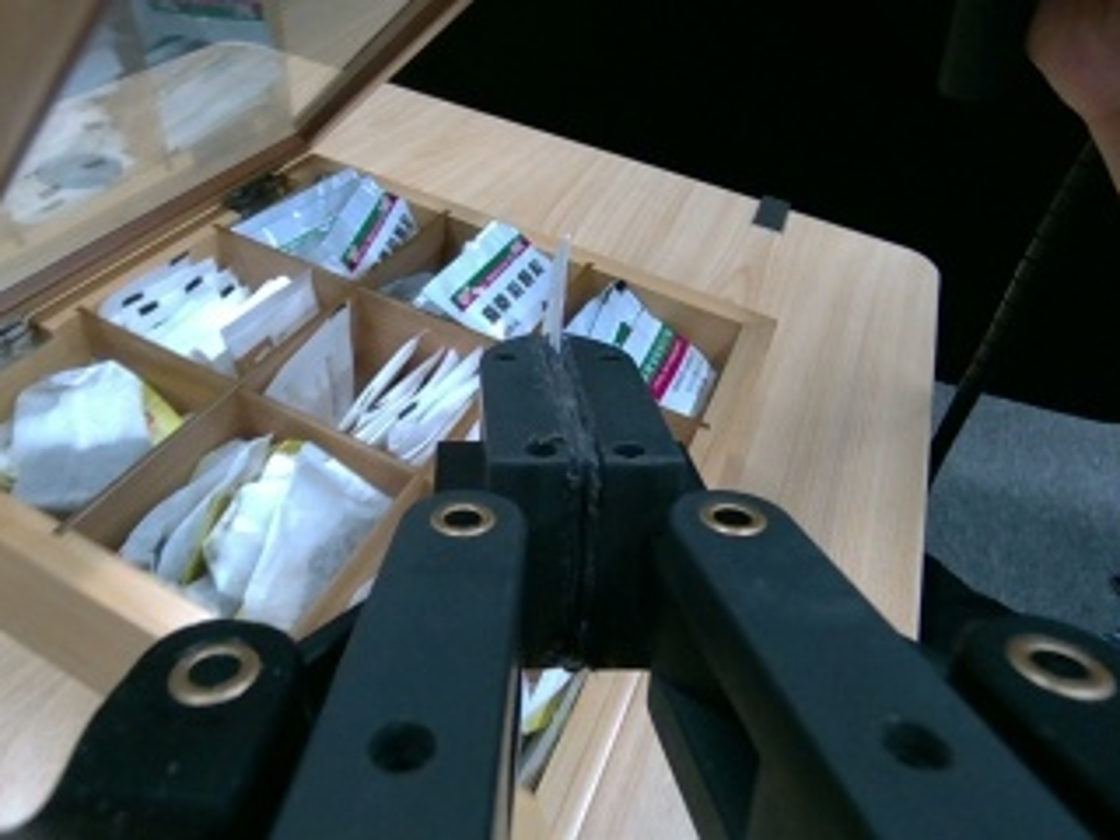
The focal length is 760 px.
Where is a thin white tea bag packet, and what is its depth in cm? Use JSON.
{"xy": [82, 435], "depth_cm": 23.6}
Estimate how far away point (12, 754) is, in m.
0.223
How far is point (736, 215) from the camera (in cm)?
53.6
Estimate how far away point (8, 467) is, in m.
0.223
